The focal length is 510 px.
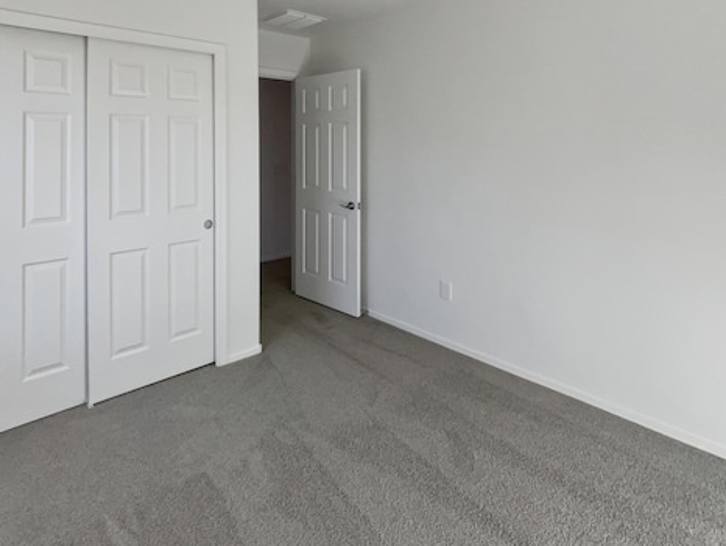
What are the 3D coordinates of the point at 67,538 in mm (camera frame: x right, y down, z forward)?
(-1049, 939, 1793)

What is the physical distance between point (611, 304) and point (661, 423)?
0.61m

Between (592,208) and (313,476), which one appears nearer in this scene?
(313,476)

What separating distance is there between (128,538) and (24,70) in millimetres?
2076

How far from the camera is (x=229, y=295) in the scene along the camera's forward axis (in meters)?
3.23

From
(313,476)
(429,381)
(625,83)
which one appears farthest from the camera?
(429,381)

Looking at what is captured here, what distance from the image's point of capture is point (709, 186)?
8.18 ft

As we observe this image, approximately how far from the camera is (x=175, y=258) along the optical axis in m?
2.95

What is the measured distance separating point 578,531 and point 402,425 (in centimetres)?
88

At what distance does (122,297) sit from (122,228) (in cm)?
38

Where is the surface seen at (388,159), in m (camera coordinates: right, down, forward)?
(0.19, -0.87, 3.93)

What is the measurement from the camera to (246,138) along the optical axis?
10.4 ft

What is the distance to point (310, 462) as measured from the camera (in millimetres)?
2316

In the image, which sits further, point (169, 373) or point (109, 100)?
point (169, 373)

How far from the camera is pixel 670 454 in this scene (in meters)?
2.59

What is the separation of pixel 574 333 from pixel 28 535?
276 cm

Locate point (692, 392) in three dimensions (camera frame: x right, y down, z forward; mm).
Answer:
(1550, 555, 2680)

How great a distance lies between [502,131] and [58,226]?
259cm

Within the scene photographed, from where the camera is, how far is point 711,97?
2.43 metres

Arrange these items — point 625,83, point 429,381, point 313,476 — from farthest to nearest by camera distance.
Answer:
point 429,381
point 625,83
point 313,476

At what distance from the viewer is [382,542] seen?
1890 millimetres

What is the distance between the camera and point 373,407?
112 inches

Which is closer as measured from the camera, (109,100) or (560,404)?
(109,100)
